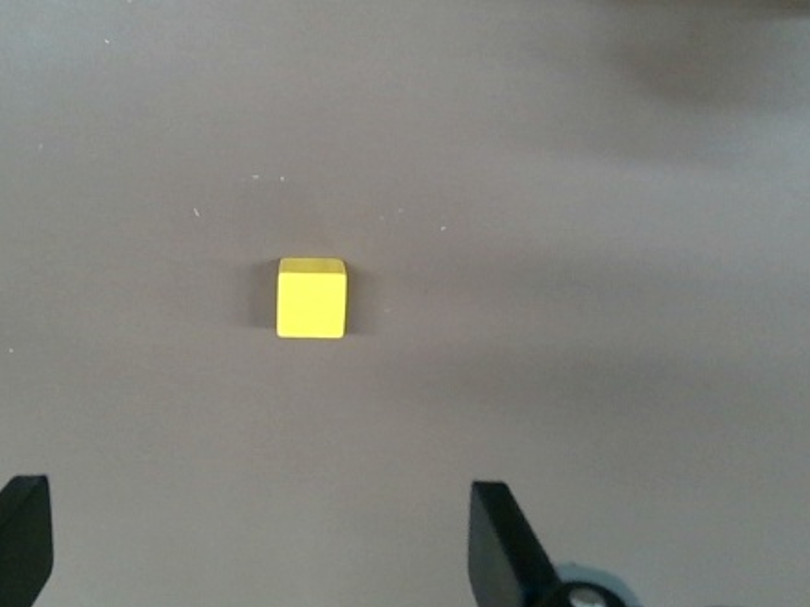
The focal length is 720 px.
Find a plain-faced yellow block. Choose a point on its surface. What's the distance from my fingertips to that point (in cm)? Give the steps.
Where the fingertips would meet: at (267, 499), depth ~ 16.4 cm
Plain-faced yellow block: at (312, 283), depth ~ 51.8 cm
Ahead = object depth - fingertip depth = 51.8 - 16.4 = 35.4 cm
Right of the fingertips ~ 0.9 cm
Down from the fingertips ~ -2.8 cm
Distance = sqrt(ahead**2 + right**2 + down**2) = sqrt(35.4**2 + 0.9**2 + (-2.8)**2) = 35.5 cm
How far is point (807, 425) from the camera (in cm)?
59.7
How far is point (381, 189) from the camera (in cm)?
55.5
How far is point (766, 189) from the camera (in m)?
0.554
